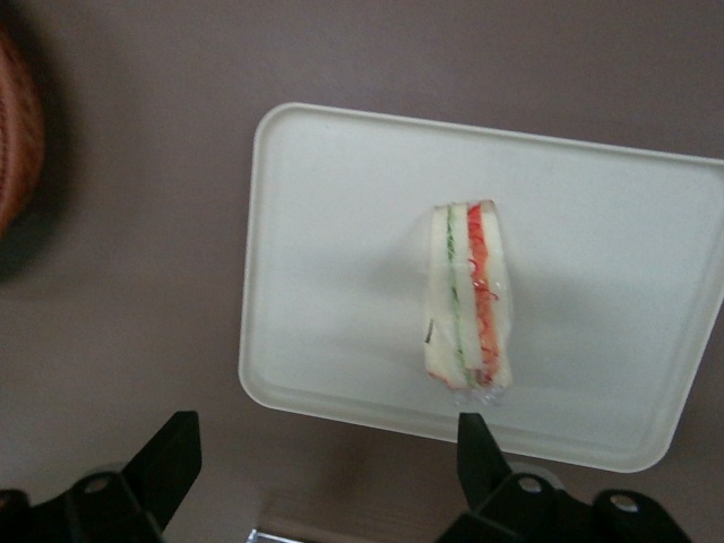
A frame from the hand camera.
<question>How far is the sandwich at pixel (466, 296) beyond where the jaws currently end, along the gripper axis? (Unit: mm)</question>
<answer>157</answer>
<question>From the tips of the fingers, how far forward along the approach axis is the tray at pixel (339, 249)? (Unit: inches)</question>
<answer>8.6</answer>
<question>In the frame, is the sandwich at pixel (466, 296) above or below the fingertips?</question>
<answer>Above</answer>
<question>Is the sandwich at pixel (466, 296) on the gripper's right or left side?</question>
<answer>right</answer>
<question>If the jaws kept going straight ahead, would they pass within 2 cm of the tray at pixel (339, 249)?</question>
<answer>No</answer>
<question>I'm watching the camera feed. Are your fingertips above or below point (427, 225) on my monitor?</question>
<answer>Below</answer>
